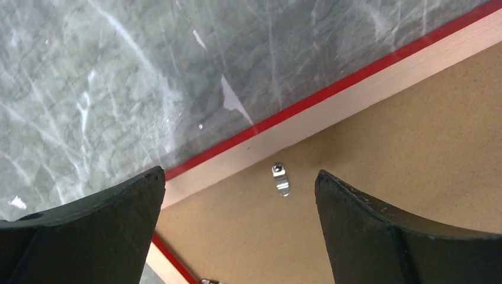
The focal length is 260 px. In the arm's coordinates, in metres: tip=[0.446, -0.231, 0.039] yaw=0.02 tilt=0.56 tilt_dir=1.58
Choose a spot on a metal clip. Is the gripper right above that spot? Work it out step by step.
Metal clip: at (277, 168)
Spot straight below the gripper: (240, 170)
Gap right in the image ≈ 0.023 m
Gap up in the image ≈ -0.002 m
Image right, in the arm's axes = (cos(yaw), sin(yaw)) = (cos(0.02), sin(0.02)) = (1.000, 0.020)
Image up, in the arm's axes = (-sin(yaw), cos(yaw)) = (-0.020, 1.000)
Move = gap right × image right + gap up × image up = 0.023 × (1.000, 0.020) + (-0.002) × (-0.020, 1.000) = (0.023, -0.002) m
Goal = tip + move = (0.446, -0.231) + (0.023, -0.002) = (0.469, -0.233) m
Distance to move = √(0.023² + (-0.002)²) = 0.023 m
Lined up (within 0.02 m)? 0.023 ≥ 0.02, so no
